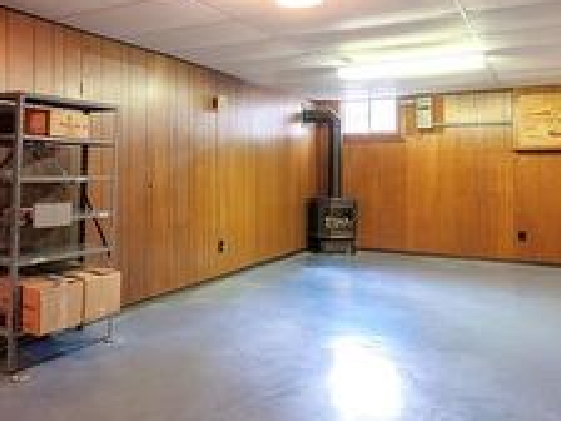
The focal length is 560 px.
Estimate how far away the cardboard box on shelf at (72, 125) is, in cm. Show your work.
Endpoints: (48, 122), (90, 126)
Physical span: about 28.2 cm
Span in the image = sqrt((90 - 48)^2 + (126 - 122)^2) = 42 px
Depth = focal length * physical span / span in the image = 560 * 28.2 / 42 = 376.0 cm
